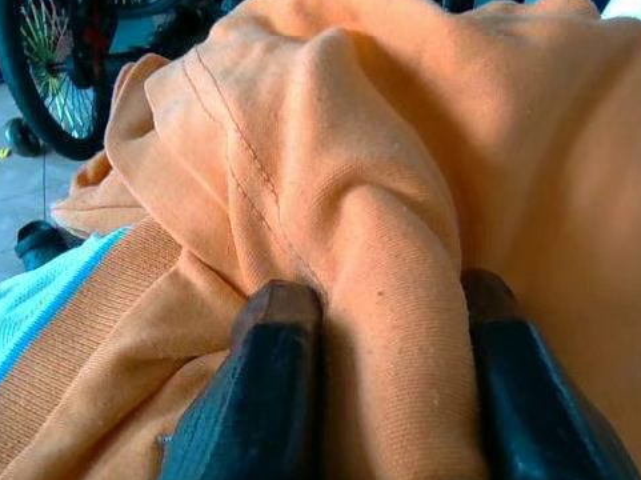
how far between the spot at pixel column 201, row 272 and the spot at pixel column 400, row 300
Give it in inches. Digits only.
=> 2.1
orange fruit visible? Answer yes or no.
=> No.
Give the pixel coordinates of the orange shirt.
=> column 440, row 178
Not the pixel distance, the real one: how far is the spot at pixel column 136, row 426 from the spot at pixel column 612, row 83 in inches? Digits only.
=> 4.2
